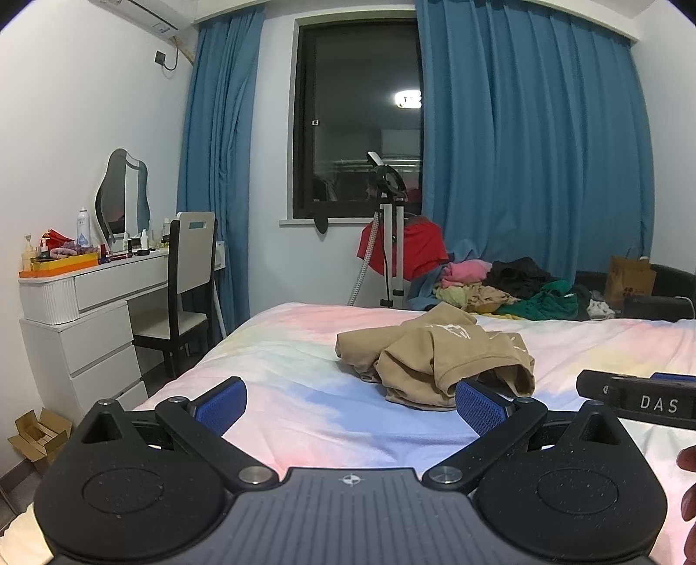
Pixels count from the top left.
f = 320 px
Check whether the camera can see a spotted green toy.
No

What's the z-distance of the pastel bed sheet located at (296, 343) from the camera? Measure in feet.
2.0 feet

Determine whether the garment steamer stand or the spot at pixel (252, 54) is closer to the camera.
The garment steamer stand

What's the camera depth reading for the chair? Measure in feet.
4.2 feet

